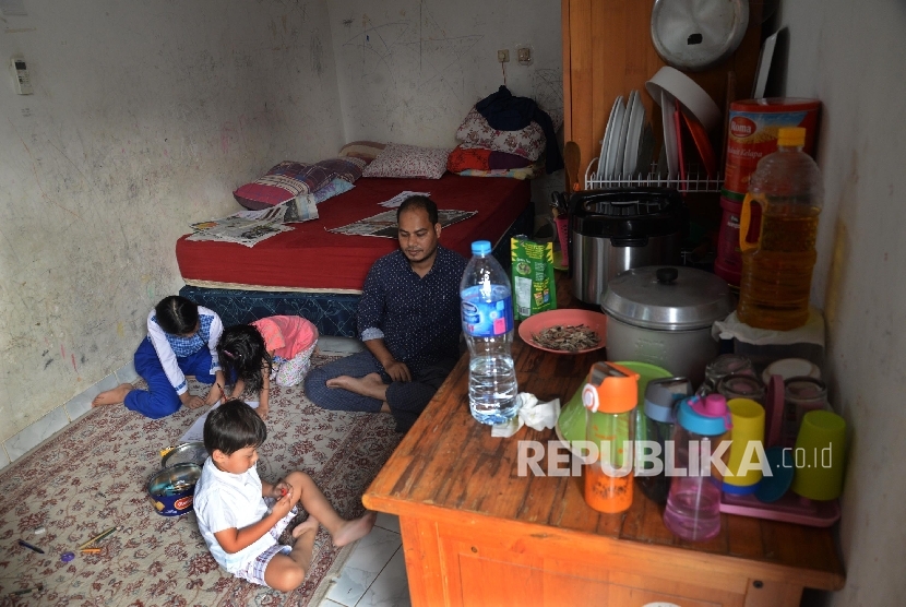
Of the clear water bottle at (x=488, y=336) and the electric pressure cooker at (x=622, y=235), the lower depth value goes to the clear water bottle.
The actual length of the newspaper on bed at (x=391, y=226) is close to 63 cm.
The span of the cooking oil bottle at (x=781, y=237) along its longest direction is 33 cm.
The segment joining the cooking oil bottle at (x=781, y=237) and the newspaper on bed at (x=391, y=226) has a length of 218 cm.
